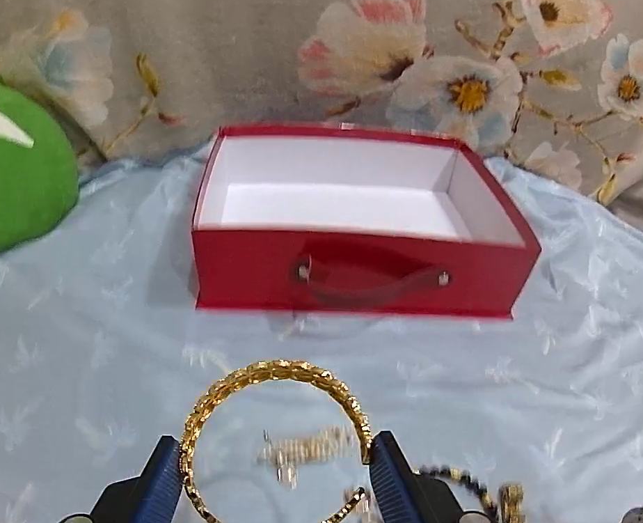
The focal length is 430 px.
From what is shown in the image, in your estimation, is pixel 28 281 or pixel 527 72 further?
pixel 527 72

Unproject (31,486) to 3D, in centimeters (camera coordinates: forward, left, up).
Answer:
(21.1, 19.6, -14.7)

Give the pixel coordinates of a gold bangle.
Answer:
(273, 384)

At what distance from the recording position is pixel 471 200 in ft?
1.75

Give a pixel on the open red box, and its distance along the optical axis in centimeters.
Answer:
(364, 269), 37.8 centimeters

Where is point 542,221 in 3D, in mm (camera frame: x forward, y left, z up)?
(574, -326, 70)

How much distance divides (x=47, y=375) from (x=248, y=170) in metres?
0.37

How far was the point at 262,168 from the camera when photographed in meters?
0.57

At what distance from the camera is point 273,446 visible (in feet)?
0.90

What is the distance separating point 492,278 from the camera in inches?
15.50

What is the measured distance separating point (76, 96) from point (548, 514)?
2.445 ft

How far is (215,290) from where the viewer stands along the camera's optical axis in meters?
0.39

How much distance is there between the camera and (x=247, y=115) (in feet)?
2.06

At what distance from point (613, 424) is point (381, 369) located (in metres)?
0.24

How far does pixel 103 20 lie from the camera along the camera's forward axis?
0.47 meters

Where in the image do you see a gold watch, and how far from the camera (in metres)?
[513, 509], 0.240 metres

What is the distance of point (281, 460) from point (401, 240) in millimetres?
203

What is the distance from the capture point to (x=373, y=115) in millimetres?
641

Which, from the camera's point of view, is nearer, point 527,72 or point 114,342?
point 114,342

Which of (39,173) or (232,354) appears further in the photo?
(39,173)
